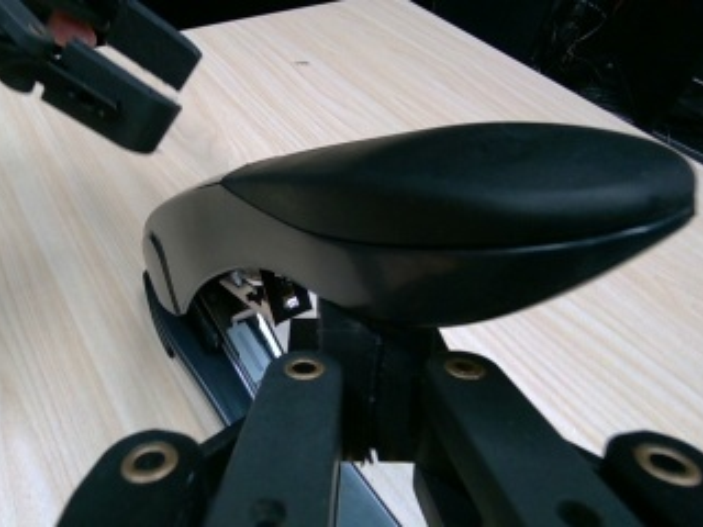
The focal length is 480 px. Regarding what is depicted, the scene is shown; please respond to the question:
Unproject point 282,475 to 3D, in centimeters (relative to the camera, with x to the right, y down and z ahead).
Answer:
(-0.8, 2.4, 5.3)

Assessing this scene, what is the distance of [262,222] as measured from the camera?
92 millimetres

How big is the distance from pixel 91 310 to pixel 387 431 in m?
0.22

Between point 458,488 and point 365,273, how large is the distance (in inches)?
1.35

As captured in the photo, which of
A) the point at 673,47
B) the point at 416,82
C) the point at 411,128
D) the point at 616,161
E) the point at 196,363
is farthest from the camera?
the point at 673,47

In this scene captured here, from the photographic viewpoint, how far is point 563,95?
487mm

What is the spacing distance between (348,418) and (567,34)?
1882 millimetres

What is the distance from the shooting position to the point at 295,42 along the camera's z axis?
1.598 feet

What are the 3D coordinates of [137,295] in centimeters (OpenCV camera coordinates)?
(-12.0, 1.8, 25.9)

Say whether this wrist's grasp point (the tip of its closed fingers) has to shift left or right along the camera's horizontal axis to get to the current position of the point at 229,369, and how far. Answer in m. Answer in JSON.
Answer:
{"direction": "left", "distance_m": 0.057}

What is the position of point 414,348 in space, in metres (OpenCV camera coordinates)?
(0.010, 0.014, 0.081)

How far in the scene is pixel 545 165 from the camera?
6.3 centimetres

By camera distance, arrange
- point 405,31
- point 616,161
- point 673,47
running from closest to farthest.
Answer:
1. point 616,161
2. point 405,31
3. point 673,47

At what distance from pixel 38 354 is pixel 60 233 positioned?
8.5cm

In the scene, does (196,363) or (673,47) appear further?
(673,47)

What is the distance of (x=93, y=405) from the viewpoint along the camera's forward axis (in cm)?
21.6

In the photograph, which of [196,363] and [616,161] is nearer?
[616,161]

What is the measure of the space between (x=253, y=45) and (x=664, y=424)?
0.45 meters

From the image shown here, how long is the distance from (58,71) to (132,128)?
2.8 cm

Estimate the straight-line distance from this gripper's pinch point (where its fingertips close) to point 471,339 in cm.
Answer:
18.0

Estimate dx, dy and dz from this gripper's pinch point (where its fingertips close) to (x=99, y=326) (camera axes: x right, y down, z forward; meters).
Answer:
(-0.133, 0.027, 0.131)

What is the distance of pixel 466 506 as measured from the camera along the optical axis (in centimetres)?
6.8

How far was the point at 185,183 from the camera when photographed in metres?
0.33

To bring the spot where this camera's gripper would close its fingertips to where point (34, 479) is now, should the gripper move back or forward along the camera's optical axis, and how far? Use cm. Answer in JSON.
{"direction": "forward", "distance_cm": 7.9}

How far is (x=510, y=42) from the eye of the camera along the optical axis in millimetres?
1375

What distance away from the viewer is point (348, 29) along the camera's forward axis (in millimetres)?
523

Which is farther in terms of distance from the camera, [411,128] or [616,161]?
[411,128]
